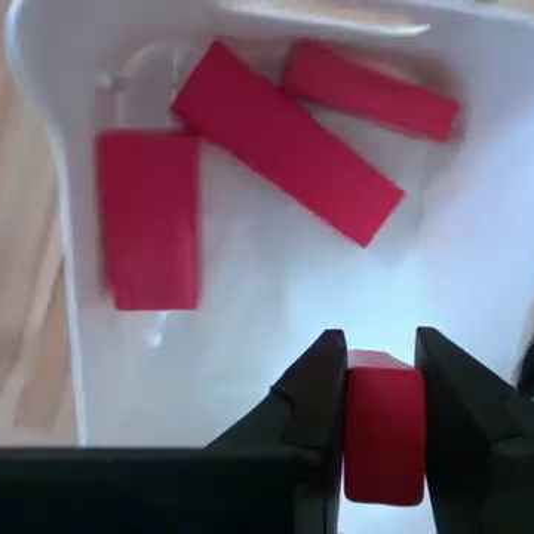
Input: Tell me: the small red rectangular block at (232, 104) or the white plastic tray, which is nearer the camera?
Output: small red rectangular block
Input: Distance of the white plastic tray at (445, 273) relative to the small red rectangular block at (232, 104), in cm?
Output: 10.6
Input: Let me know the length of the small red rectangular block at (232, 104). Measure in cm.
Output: 8.6
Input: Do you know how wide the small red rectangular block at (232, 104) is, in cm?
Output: 2.7
